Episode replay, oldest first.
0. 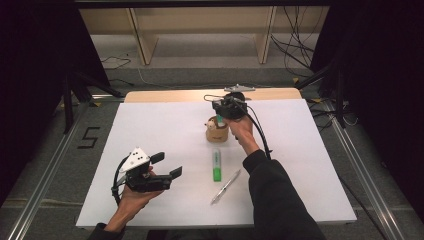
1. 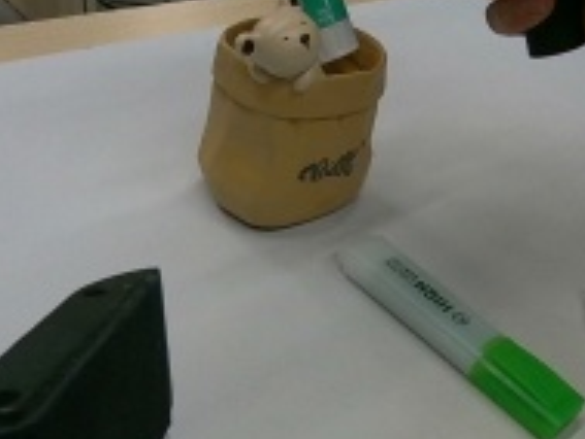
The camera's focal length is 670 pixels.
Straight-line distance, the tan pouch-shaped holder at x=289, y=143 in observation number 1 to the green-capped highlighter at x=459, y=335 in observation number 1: 10.9 cm.
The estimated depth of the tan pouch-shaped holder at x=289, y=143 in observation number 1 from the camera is 29.6 cm.
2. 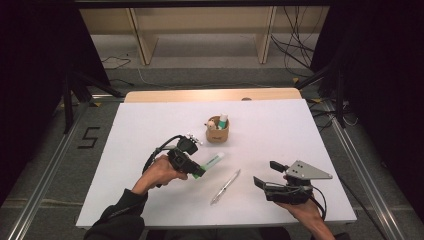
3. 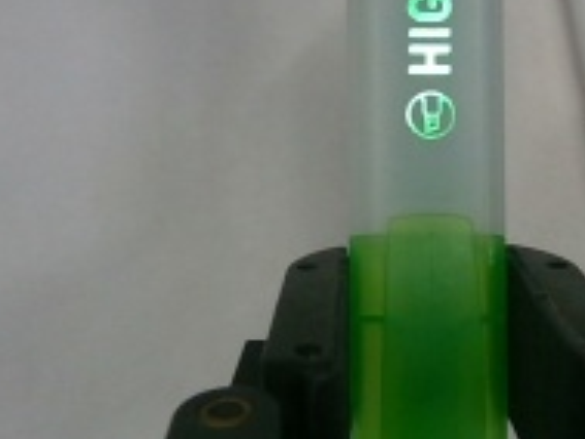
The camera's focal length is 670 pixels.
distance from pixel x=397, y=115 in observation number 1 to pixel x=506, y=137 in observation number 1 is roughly 7.1 cm
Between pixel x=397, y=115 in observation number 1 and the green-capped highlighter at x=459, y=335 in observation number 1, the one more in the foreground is the green-capped highlighter at x=459, y=335 in observation number 1.
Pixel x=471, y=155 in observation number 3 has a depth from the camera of 8.4 cm.
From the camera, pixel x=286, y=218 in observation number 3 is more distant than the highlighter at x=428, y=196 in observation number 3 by 7.5 cm.
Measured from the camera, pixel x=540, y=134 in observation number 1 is 43.4 cm away.
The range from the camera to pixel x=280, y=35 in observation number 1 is 26.5 cm.
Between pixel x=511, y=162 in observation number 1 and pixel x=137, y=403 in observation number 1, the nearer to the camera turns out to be pixel x=137, y=403 in observation number 1.
